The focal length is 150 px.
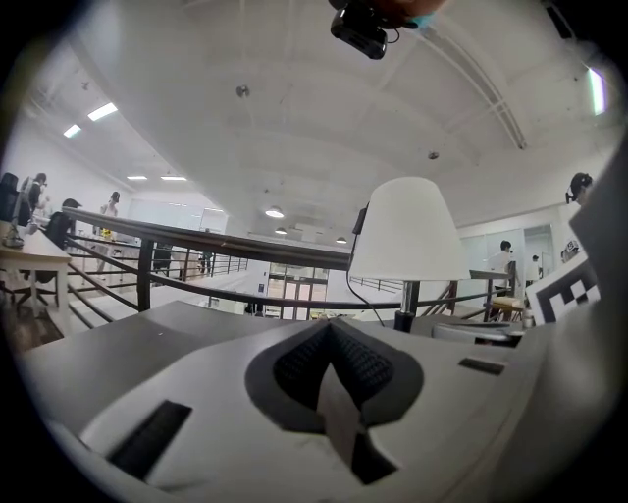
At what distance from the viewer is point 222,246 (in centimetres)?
52.7

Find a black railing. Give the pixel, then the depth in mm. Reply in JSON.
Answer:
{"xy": [196, 236], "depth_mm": 509}

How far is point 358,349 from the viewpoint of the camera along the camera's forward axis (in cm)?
7.5

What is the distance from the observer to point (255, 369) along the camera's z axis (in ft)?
0.163

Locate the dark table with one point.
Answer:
(137,339)

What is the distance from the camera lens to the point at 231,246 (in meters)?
0.535

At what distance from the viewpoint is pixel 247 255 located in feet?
1.781

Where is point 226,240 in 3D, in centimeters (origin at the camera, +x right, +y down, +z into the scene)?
(-37.5, -3.8, 53.5)

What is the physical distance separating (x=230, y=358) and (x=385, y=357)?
74 mm

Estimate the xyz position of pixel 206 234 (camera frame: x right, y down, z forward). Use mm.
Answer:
(-464, -62, 519)

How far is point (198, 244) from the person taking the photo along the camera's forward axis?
510 millimetres

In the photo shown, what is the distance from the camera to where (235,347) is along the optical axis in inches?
2.49

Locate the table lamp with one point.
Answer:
(410,234)

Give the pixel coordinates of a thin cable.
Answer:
[347, 275]

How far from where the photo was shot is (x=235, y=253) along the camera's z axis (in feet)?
1.758
